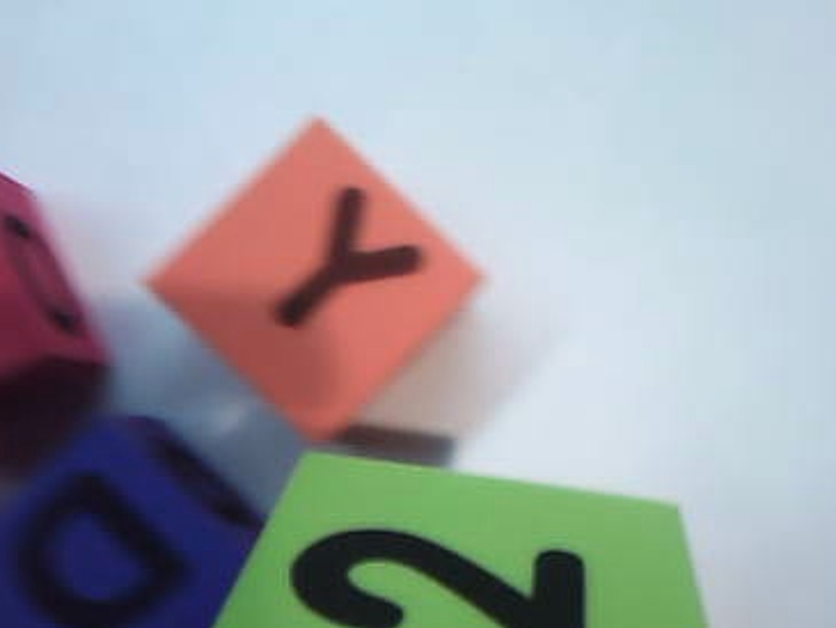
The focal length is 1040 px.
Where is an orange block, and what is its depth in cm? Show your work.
Position in the image: (314, 283)
Opposite edges: (231, 199), (404, 363)
Size in pixels = √((404 − 231)² + (363 − 199)²) = 238 px
Real size ≈ 4.9 cm
Depth = focal length × real size ÷ size in pixels = 1040 × 4.9 ÷ 238 = 21.4 cm
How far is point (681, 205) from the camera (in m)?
0.28
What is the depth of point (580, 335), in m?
0.27
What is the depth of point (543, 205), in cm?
27.3
